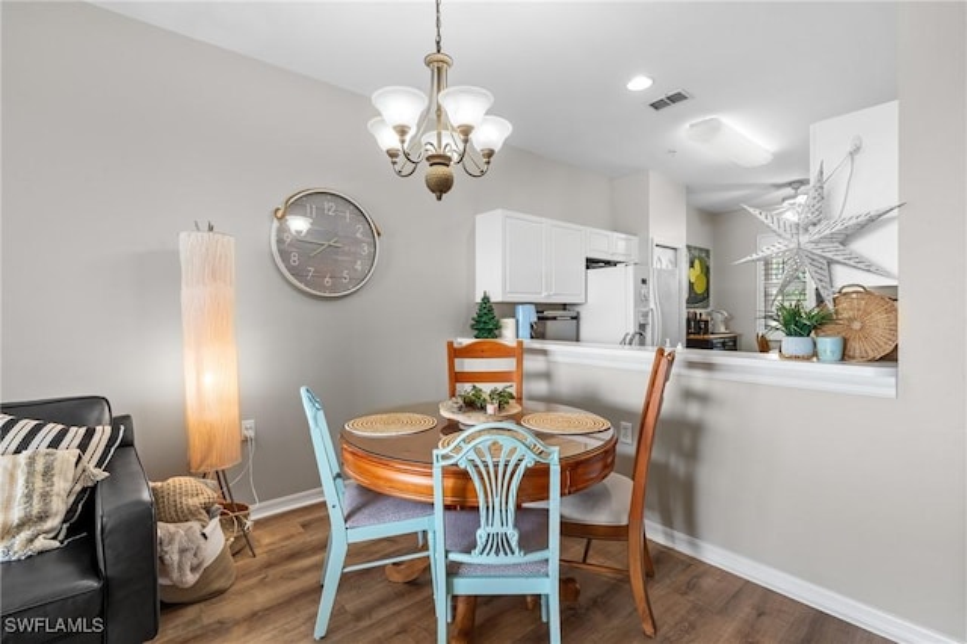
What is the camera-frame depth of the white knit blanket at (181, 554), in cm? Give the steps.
Edges: (182, 522), (182, 587)
True span across the view ≈ 26.8 cm
Span in pixels = 587 − 522 = 65 px
Focal length ≈ 460 px
Depth = focal length × true span / span in pixels = 460 × 26.8 / 65 = 189.7 cm
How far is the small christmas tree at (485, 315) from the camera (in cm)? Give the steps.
Edges: (485, 291), (485, 338)
True span across the view ≈ 37.0 cm
Span in pixels = 338 − 291 = 47 px
Depth = focal length × true span / span in pixels = 460 × 37.0 / 47 = 362.1 cm
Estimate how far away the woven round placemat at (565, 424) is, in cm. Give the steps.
Edges: (520, 423), (610, 423)
True span across the view ≈ 38.3 cm
Span in pixels = 610 − 520 = 90 px
Depth = focal length × true span / span in pixels = 460 × 38.3 / 90 = 195.8 cm
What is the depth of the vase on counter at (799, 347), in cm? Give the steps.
Edges: (779, 347), (814, 347)
True span across the view ≈ 15.6 cm
Span in pixels = 814 − 779 = 35 px
Depth = focal length × true span / span in pixels = 460 × 15.6 / 35 = 205.0 cm
